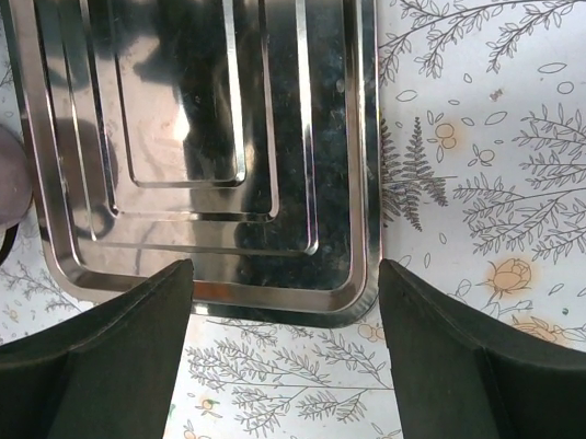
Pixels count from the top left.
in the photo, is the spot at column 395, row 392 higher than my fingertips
No.
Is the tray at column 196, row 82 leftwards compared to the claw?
Yes.
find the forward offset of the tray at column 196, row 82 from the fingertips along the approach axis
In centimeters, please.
Around 15 cm.
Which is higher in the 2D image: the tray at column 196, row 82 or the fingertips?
The tray at column 196, row 82.
